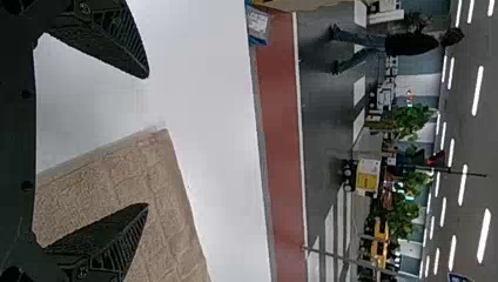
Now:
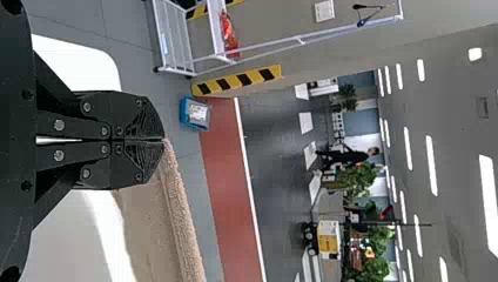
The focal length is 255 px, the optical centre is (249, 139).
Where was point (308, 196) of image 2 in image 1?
[351, 134]
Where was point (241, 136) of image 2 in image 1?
[296, 59]
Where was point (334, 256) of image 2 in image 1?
[370, 194]
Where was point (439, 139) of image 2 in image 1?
out of view
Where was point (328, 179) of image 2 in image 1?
[373, 118]
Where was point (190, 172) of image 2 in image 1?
hidden
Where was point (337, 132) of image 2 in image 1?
[389, 69]
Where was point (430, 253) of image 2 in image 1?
[472, 203]
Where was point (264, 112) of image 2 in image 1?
[320, 35]
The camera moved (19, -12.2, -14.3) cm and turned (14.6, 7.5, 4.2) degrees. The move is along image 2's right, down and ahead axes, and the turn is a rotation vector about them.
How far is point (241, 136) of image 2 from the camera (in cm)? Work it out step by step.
Same point in image 1: (296, 59)
Lens distortion: small
Without the rotation = (296, 59) rotated by (-14.6, -7.5, -4.2) degrees = (257, 125)
Disparity in x = 257 - 241 = 16 px
Pixels from centre = 257 - 249 = 8 px
Depth = (focal length * move right - pixels from centre * move ahead) / disparity = (255 * 19 - 8 * (-14.3)) / 16 = (4845 - (-114.4)) / 16 = 4959.4 / 16 = 310.0 cm
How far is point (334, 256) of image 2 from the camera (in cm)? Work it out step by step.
Same point in image 1: (370, 194)
Lens distortion: small
Without the rotation = (370, 194) rotated by (-14.6, -7.5, -4.2) degrees = (346, 254)
Disparity in x = 346 - 334 = 12 px
Pixels from centre = 346 - 249 = 97 px
Depth = (focal length * move right - pixels from centre * move ahead) / disparity = (255 * 19 - 97 * (-14.3)) / 12 = (4845 - (-1387.1)) / 12 = 6232.1 / 12 = 519.3 cm
